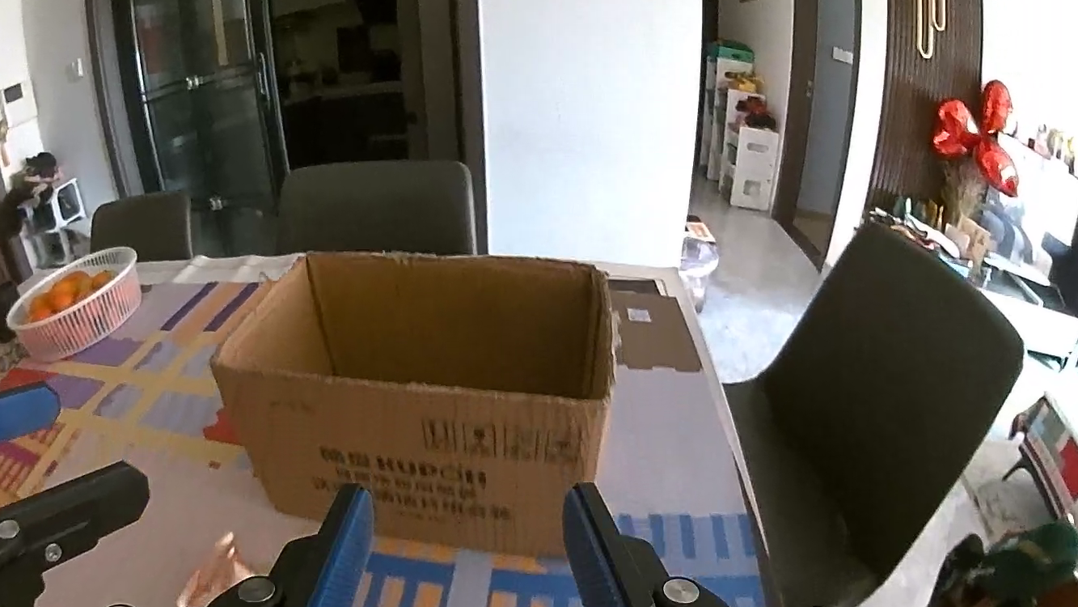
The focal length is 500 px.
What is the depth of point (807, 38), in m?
2.15
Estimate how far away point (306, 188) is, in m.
0.84
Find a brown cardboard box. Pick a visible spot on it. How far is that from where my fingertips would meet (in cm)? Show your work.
Where the fingertips would meet: at (471, 498), depth ≈ 12.9 cm
Brown cardboard box: at (435, 363), depth ≈ 41.6 cm
Ahead = object depth − fingertip depth = 41.6 − 12.9 = 28.7 cm
Right of the fingertips ≈ -2.8 cm
Down from the fingertips ≈ -3.4 cm
Distance = √(ahead² + right² + down²) = √(28.7² + (-2.8)² + (-3.4)²) = 29.0 cm
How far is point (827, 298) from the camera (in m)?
0.61
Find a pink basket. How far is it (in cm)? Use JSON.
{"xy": [85, 324], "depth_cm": 56.2}
